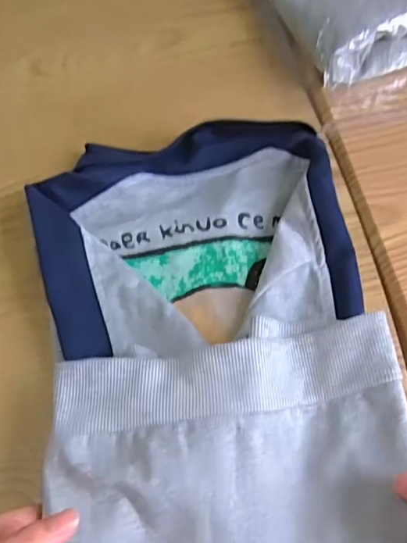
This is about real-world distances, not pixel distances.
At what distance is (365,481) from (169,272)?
0.695 ft

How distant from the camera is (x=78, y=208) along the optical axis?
1.398ft

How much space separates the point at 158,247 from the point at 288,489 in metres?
0.211

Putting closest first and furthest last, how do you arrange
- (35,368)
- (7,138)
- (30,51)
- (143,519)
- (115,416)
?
(143,519) < (115,416) < (35,368) < (7,138) < (30,51)

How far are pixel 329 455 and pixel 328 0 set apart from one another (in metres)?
0.374

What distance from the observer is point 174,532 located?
0.263 meters

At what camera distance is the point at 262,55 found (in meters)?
0.508

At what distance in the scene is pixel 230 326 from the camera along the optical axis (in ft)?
1.212

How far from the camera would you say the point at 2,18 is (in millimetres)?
562

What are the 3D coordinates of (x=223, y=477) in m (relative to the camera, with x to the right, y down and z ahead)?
(0.011, 0.120, 0.268)

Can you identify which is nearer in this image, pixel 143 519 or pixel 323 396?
pixel 143 519

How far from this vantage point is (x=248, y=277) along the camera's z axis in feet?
1.275

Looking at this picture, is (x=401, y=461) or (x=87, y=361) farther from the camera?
(x=87, y=361)

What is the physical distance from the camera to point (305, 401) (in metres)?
0.305

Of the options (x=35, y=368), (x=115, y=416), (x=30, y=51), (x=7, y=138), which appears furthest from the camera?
(x=30, y=51)

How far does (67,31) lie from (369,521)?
498 millimetres

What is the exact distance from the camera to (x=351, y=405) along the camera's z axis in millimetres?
299

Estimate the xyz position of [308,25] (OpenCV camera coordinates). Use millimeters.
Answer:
(93, -193, 490)

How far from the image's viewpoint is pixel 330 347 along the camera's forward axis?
31.7 centimetres

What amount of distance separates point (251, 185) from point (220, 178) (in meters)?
0.027

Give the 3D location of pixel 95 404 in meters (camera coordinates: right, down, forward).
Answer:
(-0.066, 0.085, 0.307)

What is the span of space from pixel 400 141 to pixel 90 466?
1.186 ft

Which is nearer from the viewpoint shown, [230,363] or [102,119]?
[230,363]
